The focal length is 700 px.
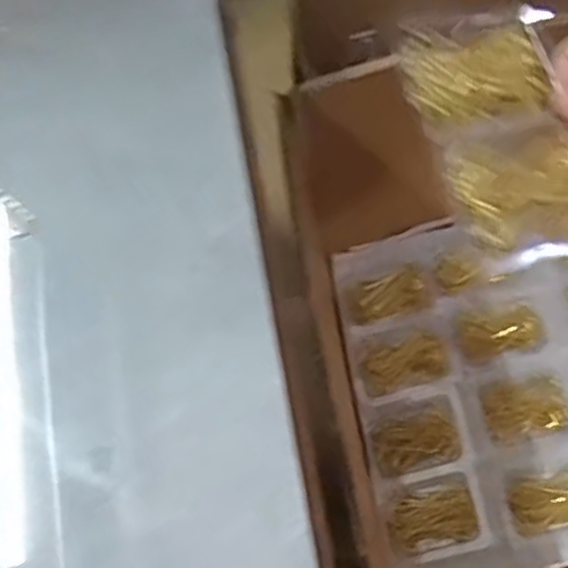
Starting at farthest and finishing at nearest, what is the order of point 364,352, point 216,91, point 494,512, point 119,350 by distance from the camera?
1. point 364,352
2. point 494,512
3. point 216,91
4. point 119,350

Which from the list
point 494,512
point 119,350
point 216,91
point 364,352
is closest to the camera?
point 119,350

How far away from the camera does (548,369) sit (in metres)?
0.590

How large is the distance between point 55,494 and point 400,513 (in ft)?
1.084

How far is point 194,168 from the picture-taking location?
0.365m

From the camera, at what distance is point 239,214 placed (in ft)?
1.151

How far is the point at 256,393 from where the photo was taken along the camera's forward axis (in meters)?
0.310

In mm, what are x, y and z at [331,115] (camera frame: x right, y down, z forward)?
(34, -103, 471)

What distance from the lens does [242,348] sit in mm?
321

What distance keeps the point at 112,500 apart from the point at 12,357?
84 millimetres

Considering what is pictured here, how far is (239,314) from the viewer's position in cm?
32.9

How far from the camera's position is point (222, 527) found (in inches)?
11.22

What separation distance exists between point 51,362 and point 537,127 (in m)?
0.261

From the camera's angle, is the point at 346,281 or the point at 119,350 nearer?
the point at 119,350

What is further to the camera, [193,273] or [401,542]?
[401,542]

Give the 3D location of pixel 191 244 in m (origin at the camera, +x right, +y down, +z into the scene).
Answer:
(-0.040, -0.015, 0.349)

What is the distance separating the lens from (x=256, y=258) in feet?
1.115

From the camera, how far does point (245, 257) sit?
1.119ft

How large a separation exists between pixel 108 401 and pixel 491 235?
0.621 ft

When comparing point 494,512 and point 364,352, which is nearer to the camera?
point 494,512

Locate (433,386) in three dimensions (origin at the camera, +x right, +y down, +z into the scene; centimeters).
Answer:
(13.0, 8.9, 59.1)

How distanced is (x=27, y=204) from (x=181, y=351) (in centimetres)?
10.8

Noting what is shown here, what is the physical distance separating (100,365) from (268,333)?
74 mm
